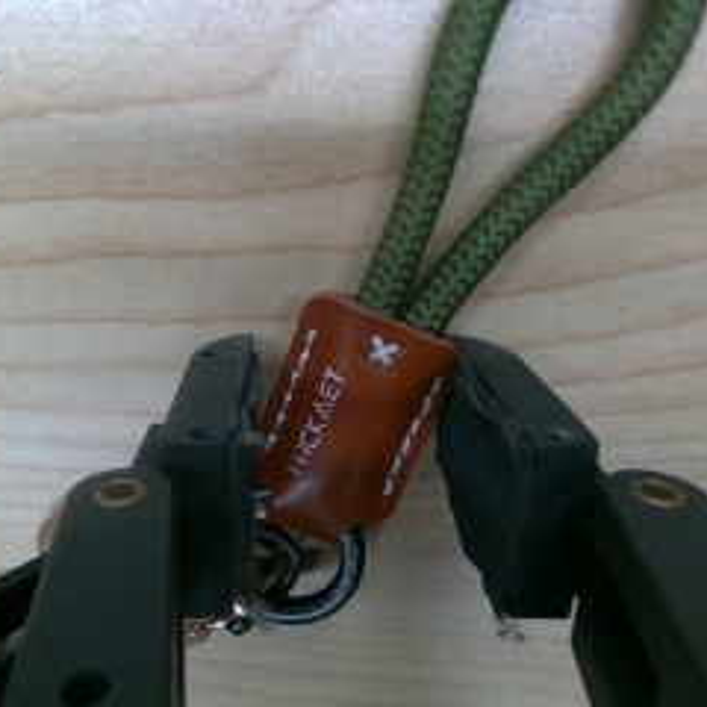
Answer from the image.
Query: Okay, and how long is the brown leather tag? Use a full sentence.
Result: The span of the brown leather tag along its longest direction is 3.1 centimeters.
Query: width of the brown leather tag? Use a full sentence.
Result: To fit around the brown leather tag, the fingers should spread 2.1 centimeters.
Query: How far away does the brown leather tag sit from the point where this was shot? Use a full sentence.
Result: Seen from the camera, the brown leather tag lies at a depth of 8.2 centimeters.
